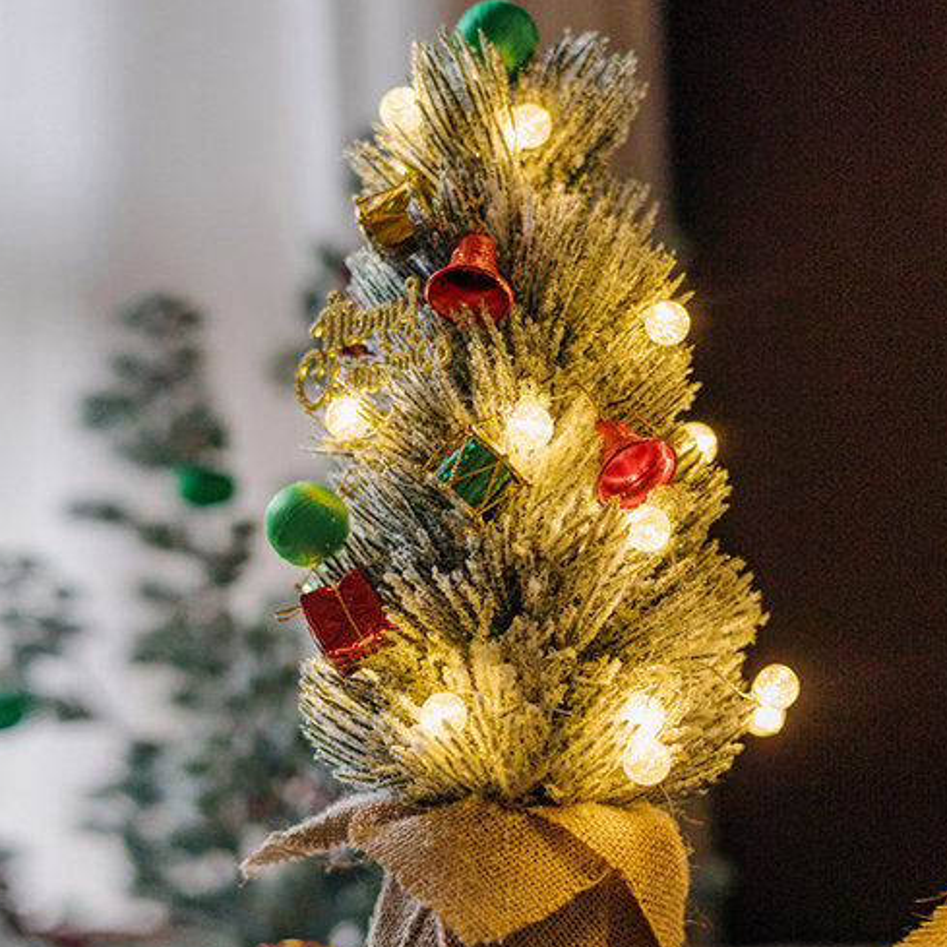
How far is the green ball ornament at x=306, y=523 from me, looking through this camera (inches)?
Approximately 26.0 inches

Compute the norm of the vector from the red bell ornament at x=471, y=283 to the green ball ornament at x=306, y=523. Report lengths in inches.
Approximately 4.1 inches

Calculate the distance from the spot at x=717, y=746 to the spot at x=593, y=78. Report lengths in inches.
Approximately 10.1 inches

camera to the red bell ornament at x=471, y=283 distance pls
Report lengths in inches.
Approximately 27.1 inches

